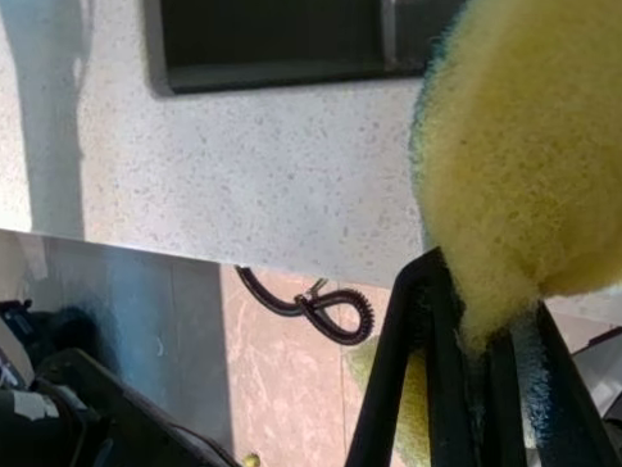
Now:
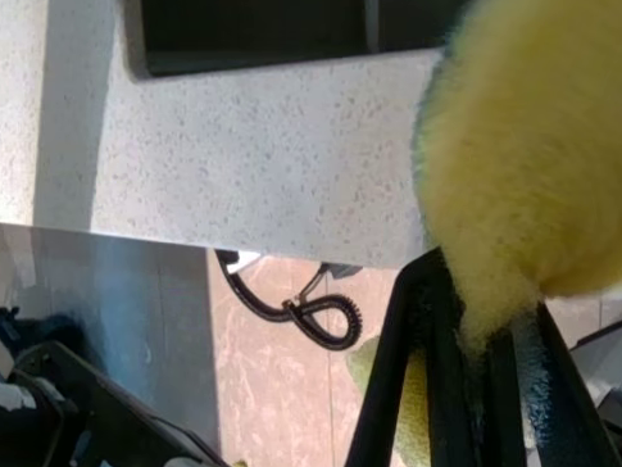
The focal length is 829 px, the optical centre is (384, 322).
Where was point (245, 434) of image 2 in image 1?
[257, 427]
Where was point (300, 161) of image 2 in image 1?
[323, 182]
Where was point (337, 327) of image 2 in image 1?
[350, 322]
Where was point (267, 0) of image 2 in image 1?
[285, 12]
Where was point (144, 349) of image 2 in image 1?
[156, 342]
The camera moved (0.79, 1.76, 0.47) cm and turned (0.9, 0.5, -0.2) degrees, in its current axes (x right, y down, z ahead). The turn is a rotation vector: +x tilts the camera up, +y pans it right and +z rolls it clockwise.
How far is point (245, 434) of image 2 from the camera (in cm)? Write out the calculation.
Same point in image 1: (257, 427)
Lens distortion: small
Corrected for the turn = (257, 427) rotated by (-0.9, -0.5, 0.2) degrees = (249, 440)
Disparity in y = 440 - 434 = 6 px, too small to triangulate
Depth by eye: about 204.2 cm
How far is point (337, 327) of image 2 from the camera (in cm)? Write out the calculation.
Same point in image 1: (350, 322)
Lens distortion: small
Corrected for the turn = (350, 322) rotated by (-0.9, -0.5, 0.2) degrees = (343, 335)
Disparity in y = 335 - 327 = 8 px, too small to triangulate
Depth by eye: about 174.6 cm
